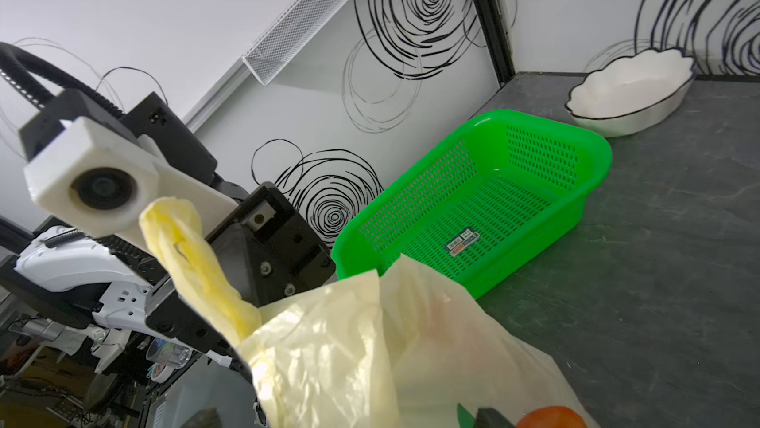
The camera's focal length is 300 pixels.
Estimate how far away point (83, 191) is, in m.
0.11
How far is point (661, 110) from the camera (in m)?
0.40
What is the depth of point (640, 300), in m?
0.32
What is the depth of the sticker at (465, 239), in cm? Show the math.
Actual size ~ 5.5 cm
Endpoints: (449, 253), (475, 231)
Apparent size = sqrt((475 - 449)**2 + (253 - 231)**2) = 34 px
Distance = focal length * actual size / apparent size = 300 * 5.5 / 34 = 48.5 cm
